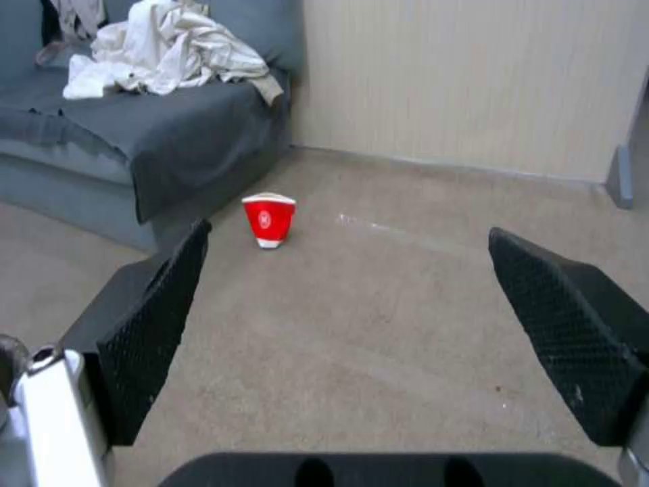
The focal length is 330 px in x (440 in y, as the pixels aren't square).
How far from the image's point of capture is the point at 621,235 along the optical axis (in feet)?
2.881

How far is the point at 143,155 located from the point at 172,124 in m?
0.112

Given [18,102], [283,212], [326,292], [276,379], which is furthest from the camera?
[18,102]

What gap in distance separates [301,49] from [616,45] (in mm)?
1001

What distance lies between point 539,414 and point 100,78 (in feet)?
4.346

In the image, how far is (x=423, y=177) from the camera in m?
1.205

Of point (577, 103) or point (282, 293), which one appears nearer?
point (282, 293)

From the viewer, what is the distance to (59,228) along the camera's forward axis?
1.089 meters

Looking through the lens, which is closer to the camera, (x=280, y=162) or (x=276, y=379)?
(x=276, y=379)

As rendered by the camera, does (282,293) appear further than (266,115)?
No

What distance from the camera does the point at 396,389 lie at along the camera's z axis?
584 millimetres

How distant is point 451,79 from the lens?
1.154 metres

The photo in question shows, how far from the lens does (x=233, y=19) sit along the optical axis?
3.931ft

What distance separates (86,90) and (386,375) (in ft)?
3.595

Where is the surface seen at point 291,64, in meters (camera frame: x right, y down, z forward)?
(-0.133, -0.516, 1.273)

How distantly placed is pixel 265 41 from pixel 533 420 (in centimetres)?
116.7

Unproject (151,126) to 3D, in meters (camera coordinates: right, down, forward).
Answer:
(-0.437, -0.219, 0.822)

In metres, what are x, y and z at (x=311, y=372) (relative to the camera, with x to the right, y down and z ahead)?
(-0.027, 0.182, 0.624)

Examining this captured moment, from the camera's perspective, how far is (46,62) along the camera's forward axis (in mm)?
1524

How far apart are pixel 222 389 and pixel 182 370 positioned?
0.102 metres

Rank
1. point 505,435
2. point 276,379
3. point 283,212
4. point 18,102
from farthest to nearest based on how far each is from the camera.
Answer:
point 18,102
point 283,212
point 276,379
point 505,435

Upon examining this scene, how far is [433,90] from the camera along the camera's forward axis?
1190mm

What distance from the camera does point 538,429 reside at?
517 millimetres
